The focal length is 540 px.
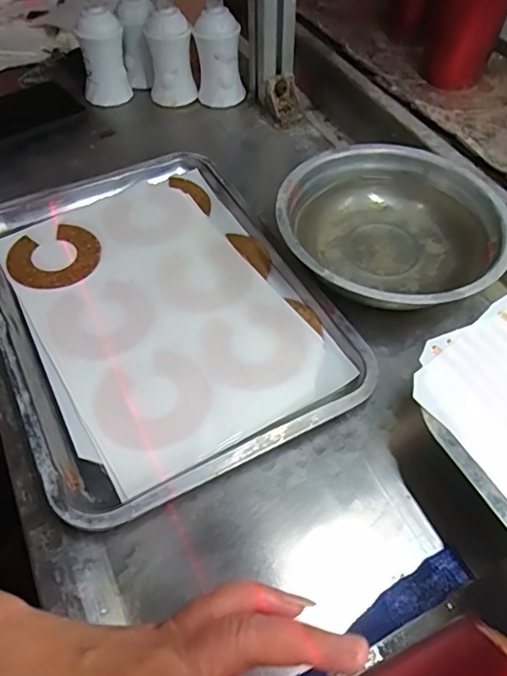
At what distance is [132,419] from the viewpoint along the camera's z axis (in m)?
0.400

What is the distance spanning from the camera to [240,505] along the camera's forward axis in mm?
366

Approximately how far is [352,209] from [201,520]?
1.088ft

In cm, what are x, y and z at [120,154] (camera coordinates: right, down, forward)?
(-16.2, -22.4, 64.6)

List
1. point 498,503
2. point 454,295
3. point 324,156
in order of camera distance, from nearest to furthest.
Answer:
point 498,503
point 454,295
point 324,156

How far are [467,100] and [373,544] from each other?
0.537 m

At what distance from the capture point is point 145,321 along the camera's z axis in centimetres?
45.6

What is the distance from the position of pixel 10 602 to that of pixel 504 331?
0.349 metres

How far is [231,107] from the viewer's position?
26.53 inches

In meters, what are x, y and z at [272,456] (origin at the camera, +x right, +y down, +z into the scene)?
(0.014, 0.085, 0.388)

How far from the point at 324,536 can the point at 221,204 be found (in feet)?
1.117

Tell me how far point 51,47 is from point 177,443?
680 mm

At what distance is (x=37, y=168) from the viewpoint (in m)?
0.606

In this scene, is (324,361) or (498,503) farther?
(324,361)

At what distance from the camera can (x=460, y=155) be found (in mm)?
556

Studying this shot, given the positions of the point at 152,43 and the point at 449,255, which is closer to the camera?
the point at 449,255

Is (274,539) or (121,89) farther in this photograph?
(121,89)

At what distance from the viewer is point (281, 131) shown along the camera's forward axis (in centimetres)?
65.1

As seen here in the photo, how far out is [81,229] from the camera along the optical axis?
0.524 metres

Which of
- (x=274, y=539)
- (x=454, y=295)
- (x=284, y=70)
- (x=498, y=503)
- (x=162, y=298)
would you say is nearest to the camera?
(x=498, y=503)

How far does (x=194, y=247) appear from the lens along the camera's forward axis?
509 mm

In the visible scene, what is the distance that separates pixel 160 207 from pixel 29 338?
0.628ft

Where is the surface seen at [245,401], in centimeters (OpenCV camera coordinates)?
(-0.6, 4.8, 41.2)
